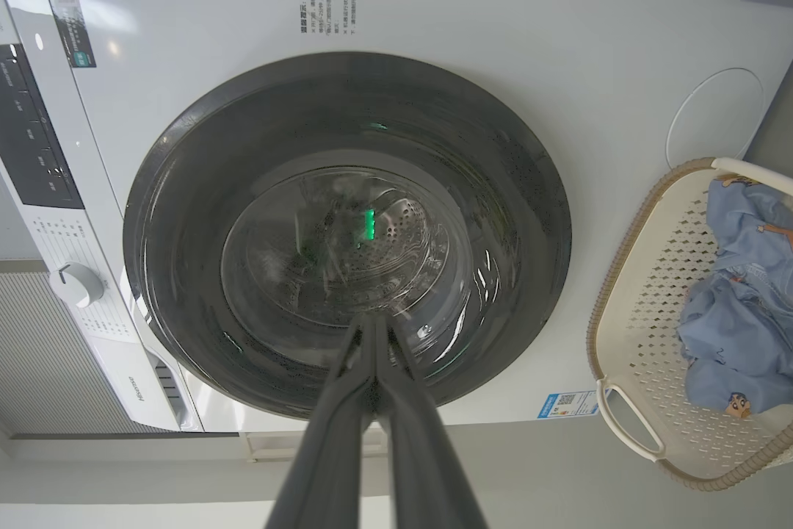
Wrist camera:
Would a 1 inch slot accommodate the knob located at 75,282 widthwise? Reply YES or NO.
NO
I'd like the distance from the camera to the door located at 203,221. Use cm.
That's 36.3 centimeters.
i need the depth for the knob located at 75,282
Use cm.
The knob located at 75,282 sits about 40.8 centimeters away.
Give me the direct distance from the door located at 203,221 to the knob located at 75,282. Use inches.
About 7.3 inches.
